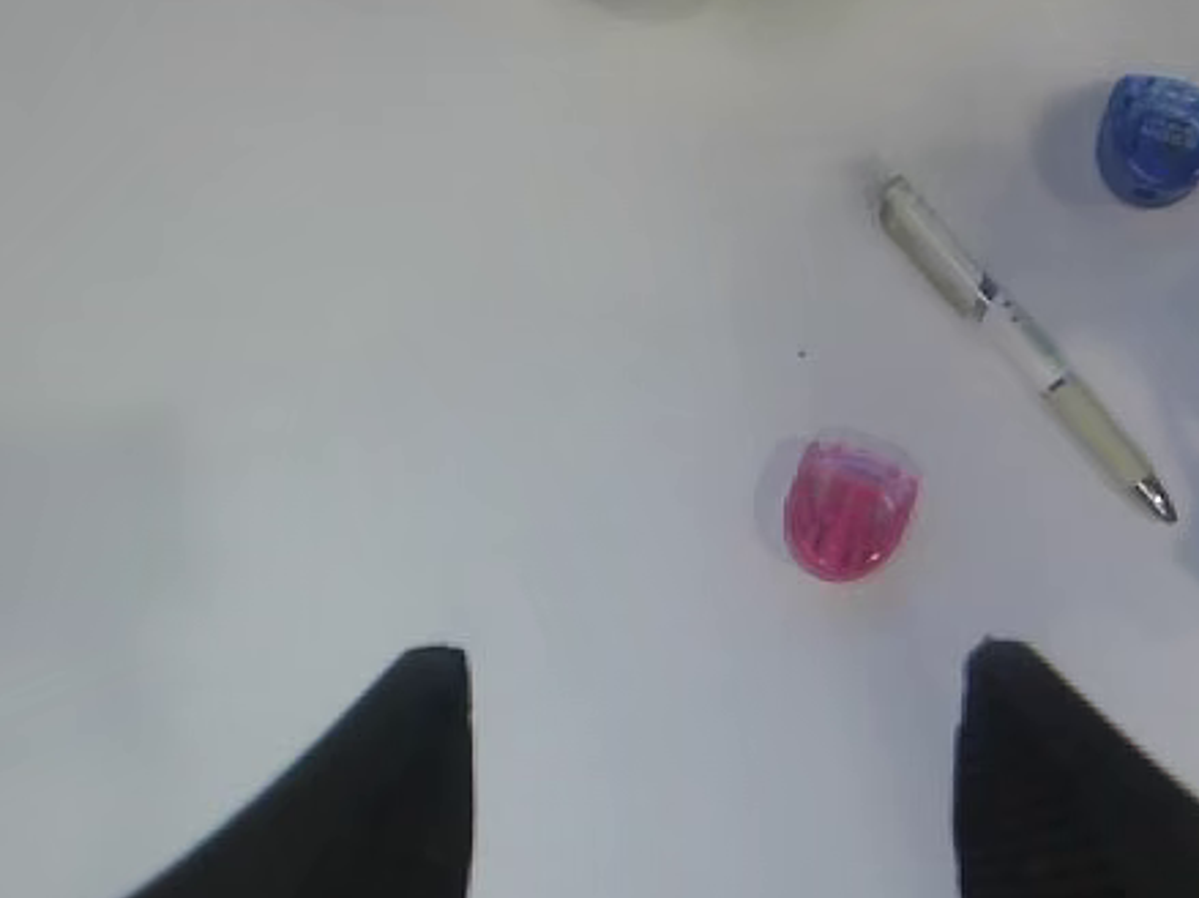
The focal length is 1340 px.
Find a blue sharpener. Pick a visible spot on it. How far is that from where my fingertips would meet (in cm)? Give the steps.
Where the fingertips would meet: at (715, 740), depth ≈ 12.0 cm
Blue sharpener: at (1164, 129), depth ≈ 43.0 cm
Ahead = object depth − fingertip depth = 43.0 − 12.0 = 31.0 cm
Right of the fingertips ≈ 14.9 cm
Down from the fingertips ≈ -11.3 cm
Straight-line distance = √(ahead² + right² + down²) = √(31.0² + 14.9² + (-11.3)²) = 36.2 cm
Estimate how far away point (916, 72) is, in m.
0.455
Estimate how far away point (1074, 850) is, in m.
0.090
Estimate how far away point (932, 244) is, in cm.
43.4
